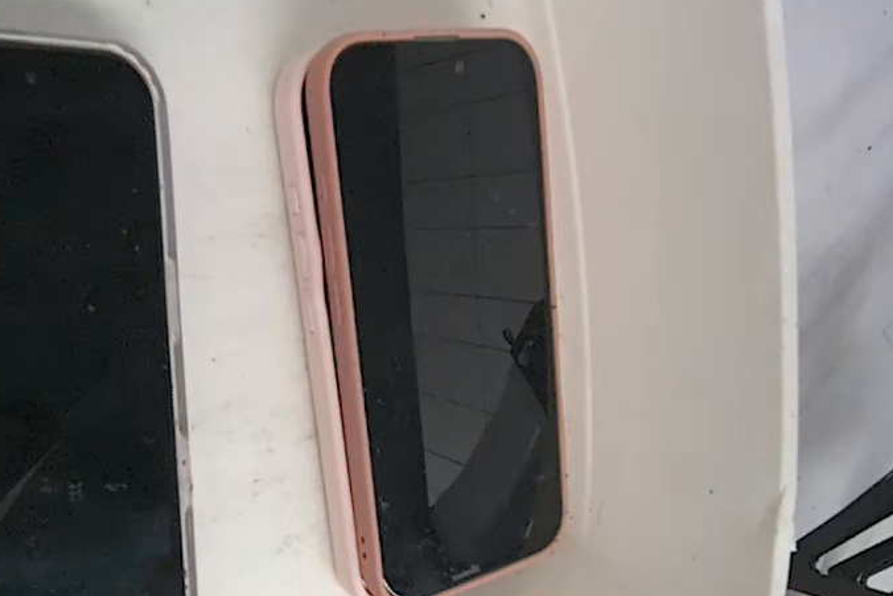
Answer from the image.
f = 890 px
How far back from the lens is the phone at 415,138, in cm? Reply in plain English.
The distance between the lens and the phone at 415,138 is 24.8 centimetres.

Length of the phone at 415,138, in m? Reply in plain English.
Tip to tip, the phone at 415,138 measures about 0.154 metres.

